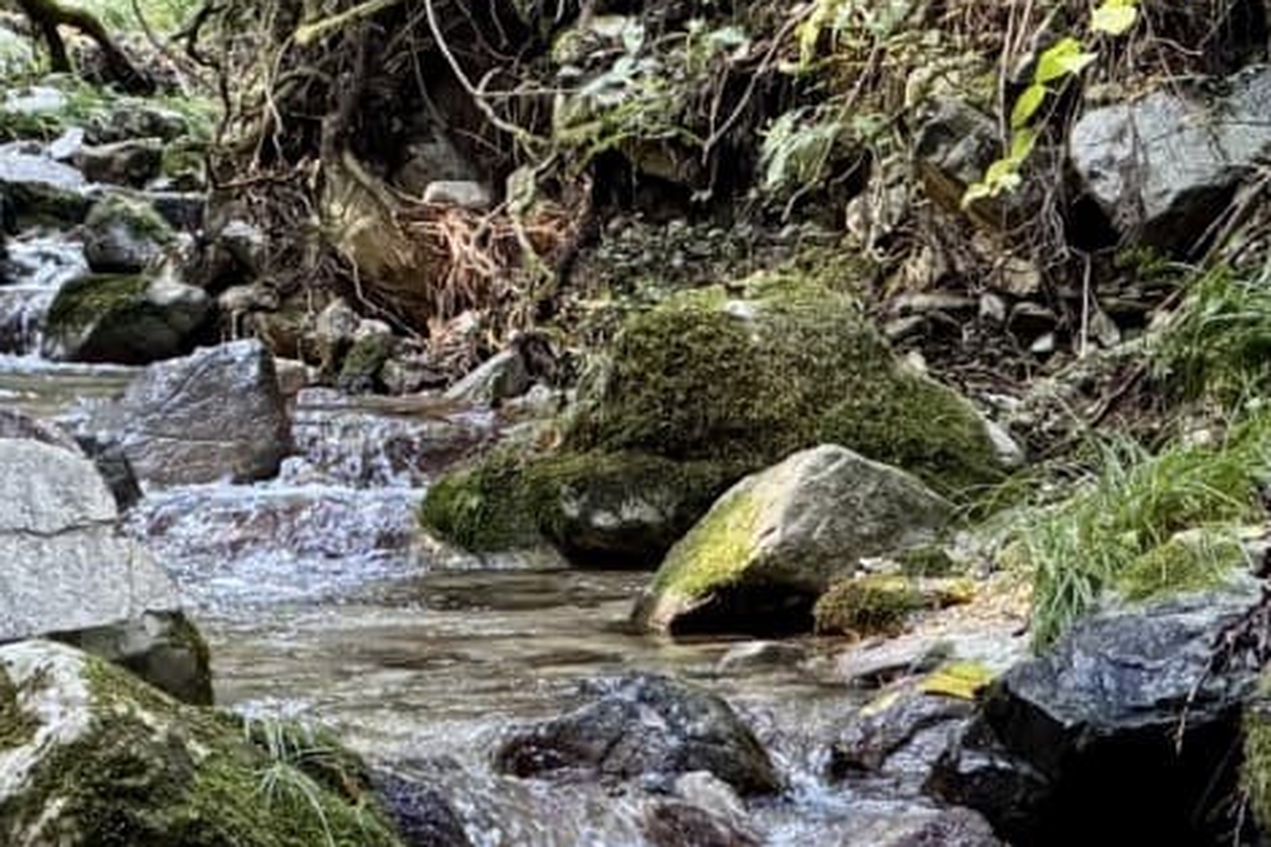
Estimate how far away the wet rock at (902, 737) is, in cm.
461.3
